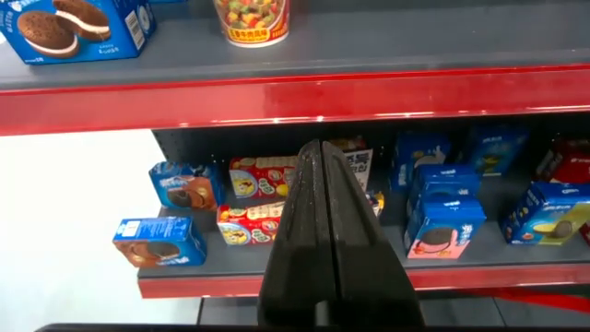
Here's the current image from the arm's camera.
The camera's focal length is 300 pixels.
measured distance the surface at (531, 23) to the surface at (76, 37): 43.4 cm
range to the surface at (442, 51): 27.0 cm
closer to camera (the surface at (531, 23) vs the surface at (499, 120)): the surface at (531, 23)
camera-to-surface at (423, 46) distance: 27.7 cm
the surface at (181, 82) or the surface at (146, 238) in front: the surface at (181, 82)
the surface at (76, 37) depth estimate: 26.8 cm
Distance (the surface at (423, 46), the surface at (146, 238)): 50.6 cm
